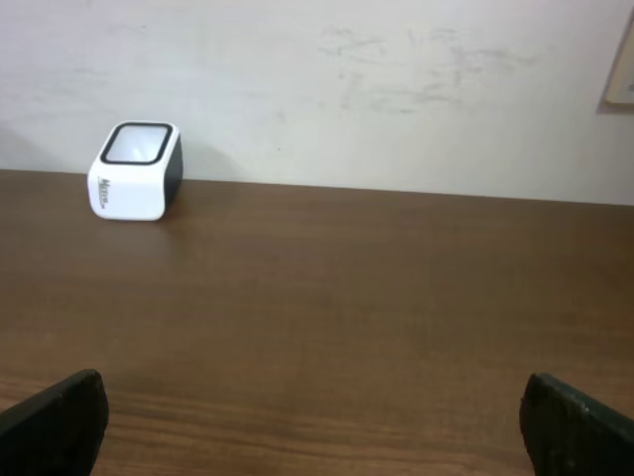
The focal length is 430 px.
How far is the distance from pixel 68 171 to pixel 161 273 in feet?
1.123

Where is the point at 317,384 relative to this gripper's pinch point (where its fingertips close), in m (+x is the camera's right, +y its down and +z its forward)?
(0.002, 0.072, 0.218)

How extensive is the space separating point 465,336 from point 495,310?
54 millimetres

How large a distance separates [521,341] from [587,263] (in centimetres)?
18.1

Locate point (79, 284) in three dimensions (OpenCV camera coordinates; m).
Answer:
(-0.227, 0.045, 0.406)

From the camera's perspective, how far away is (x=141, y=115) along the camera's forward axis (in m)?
0.596

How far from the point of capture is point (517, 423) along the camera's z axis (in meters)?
0.291

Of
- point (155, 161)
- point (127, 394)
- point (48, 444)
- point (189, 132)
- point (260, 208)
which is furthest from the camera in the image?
point (189, 132)

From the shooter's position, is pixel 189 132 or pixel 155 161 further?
pixel 189 132

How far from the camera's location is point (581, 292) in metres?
0.428

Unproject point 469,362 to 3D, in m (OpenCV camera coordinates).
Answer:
(0.120, 0.098, 0.338)

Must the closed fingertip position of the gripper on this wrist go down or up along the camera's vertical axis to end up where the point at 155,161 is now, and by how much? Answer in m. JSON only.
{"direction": "up", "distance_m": 0.125}

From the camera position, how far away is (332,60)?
54.6 centimetres

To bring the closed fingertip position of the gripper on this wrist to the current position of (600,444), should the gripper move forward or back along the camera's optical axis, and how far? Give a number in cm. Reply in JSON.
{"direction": "back", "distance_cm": 2.4}

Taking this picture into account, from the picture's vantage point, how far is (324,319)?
14.85 inches

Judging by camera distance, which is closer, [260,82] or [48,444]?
[48,444]

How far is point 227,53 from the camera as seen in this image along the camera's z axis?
550 mm

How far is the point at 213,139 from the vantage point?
1.995ft

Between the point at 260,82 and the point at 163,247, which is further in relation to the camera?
the point at 260,82

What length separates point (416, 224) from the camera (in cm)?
54.3

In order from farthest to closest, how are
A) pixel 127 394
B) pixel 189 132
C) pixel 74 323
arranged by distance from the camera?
pixel 189 132
pixel 74 323
pixel 127 394

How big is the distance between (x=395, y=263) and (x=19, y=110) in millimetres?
570

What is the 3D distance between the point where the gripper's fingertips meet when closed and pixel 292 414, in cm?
21.3

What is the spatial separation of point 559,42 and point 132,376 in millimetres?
586

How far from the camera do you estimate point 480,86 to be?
1.807ft

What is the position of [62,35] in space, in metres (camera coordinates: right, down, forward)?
(-0.332, -0.265, 0.549)

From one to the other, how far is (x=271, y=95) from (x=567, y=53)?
374mm
